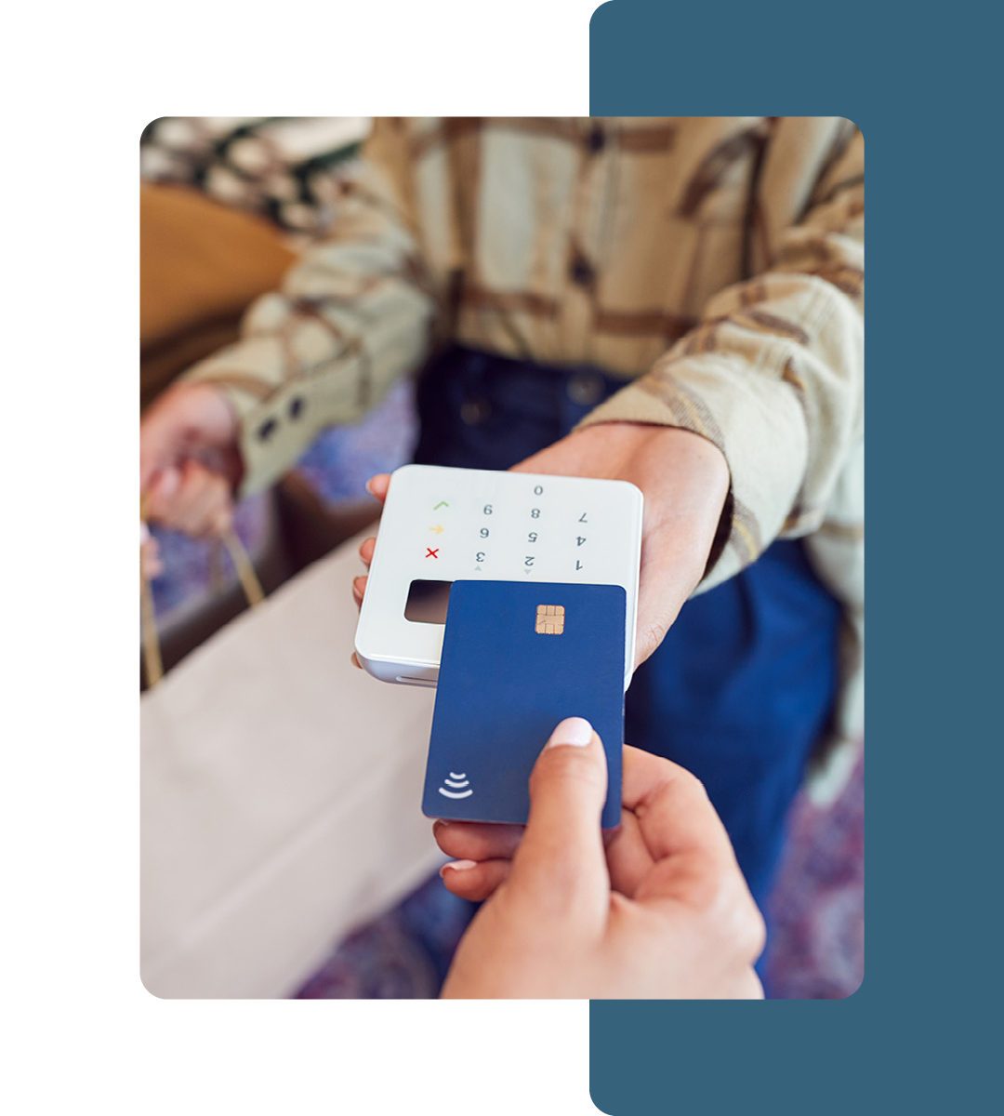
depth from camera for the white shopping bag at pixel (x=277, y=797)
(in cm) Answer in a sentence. The estimated depth of the white shopping bag at pixel (x=277, y=797) from the camera is 49.4 centimeters.
